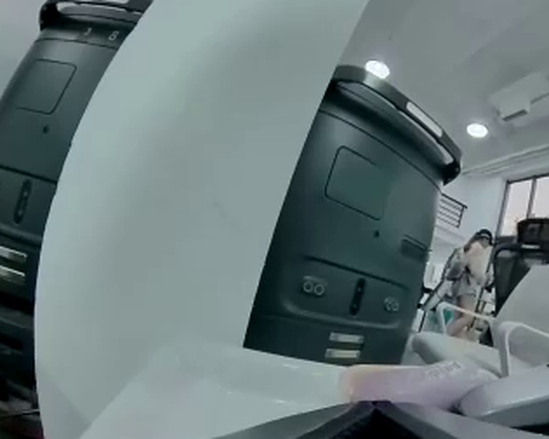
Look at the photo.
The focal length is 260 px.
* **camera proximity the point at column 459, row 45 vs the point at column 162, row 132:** the point at column 162, row 132
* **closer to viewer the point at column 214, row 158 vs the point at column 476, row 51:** the point at column 214, row 158
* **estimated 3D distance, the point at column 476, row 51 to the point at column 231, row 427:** 552cm
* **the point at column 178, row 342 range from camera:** 23cm
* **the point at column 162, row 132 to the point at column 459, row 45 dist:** 532cm
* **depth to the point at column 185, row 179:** 24cm
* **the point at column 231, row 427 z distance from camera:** 15cm
